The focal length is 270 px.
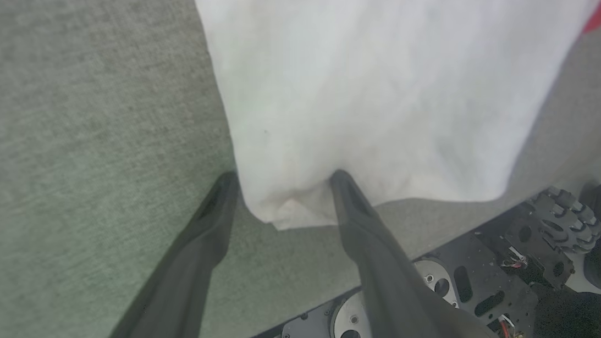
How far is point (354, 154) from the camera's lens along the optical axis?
4.11 inches

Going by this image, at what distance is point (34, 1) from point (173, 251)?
7.6cm

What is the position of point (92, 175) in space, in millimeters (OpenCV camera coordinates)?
(-63, 2, 80)

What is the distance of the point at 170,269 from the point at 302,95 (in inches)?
2.42

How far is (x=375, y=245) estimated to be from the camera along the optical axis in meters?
0.07

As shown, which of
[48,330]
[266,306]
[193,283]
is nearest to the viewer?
[193,283]

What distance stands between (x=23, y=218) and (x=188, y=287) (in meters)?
0.06

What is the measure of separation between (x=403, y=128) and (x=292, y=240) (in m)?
0.07

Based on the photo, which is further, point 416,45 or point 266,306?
point 266,306

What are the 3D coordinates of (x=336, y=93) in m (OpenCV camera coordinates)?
(0.012, -0.025, 0.090)

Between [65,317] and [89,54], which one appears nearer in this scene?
[89,54]

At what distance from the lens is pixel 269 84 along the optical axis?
3.26 inches

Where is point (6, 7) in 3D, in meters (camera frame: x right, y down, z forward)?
(-0.077, -0.042, 0.063)

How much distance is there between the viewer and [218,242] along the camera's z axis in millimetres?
79

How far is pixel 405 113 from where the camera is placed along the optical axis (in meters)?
0.10

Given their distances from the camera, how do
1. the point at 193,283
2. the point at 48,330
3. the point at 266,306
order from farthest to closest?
1. the point at 266,306
2. the point at 48,330
3. the point at 193,283

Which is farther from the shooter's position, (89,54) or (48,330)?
(48,330)

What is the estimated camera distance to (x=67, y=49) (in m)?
0.07

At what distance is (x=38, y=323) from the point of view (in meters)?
0.09

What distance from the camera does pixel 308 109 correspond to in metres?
0.09

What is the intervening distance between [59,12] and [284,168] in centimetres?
7.7

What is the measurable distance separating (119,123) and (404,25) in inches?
3.80

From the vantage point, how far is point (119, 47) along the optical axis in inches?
2.84
